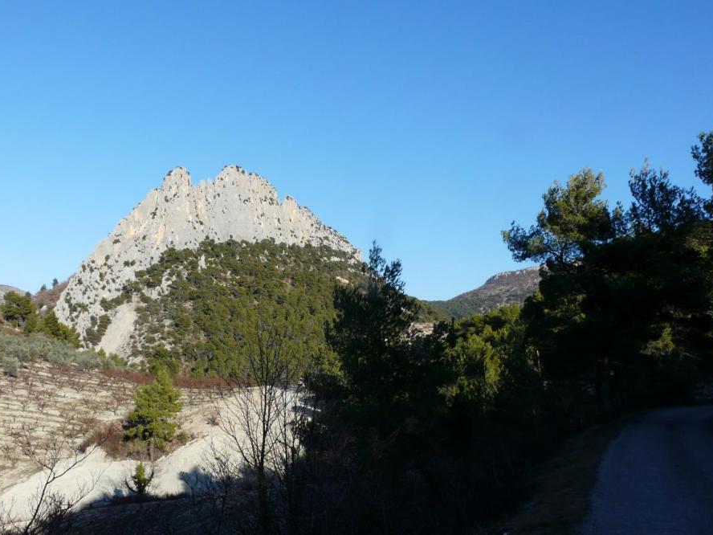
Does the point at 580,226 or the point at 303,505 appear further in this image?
the point at 580,226

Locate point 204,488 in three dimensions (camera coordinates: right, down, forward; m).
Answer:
(-8.55, 12.39, 27.78)

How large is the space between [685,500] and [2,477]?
3026 cm

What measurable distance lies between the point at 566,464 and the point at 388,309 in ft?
25.2

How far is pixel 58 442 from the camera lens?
96.5ft

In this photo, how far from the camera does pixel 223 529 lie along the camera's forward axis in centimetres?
1718

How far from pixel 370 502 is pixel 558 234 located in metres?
16.4

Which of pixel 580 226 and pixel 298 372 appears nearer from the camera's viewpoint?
pixel 298 372

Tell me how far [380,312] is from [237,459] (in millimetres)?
14757

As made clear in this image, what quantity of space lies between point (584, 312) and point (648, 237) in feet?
13.0

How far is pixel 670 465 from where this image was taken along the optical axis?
1269 centimetres

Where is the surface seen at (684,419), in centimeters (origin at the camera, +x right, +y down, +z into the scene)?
(1304, 607, 2026)

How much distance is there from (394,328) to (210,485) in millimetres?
9128

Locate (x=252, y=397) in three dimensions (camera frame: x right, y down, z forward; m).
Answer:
(-2.12, 2.64, 10.08)

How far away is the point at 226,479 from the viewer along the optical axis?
9.35m

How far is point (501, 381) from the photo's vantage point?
24.8 m

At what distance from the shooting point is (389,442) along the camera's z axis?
15660 mm

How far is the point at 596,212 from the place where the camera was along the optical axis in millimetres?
22600

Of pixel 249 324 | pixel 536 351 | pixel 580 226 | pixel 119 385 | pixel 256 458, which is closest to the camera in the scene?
pixel 256 458

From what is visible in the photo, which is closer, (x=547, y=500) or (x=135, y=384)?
(x=547, y=500)

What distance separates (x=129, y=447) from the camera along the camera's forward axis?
108ft

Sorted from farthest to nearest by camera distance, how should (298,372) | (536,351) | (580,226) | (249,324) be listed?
(249,324) > (536,351) > (580,226) > (298,372)

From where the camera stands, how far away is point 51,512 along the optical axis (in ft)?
26.4
